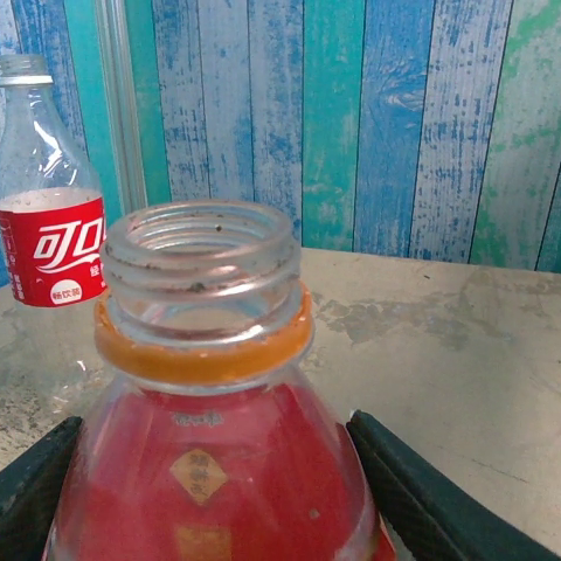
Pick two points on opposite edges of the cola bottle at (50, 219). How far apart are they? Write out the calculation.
Real size ≈ 22.7 cm
Edge pixels: (13, 55), (88, 380)
Size in pixels = sqrt((88 - 13)^2 + (380 - 55)^2) = 334 px
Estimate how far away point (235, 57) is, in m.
0.677
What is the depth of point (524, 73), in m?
0.533
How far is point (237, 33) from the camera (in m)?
0.663
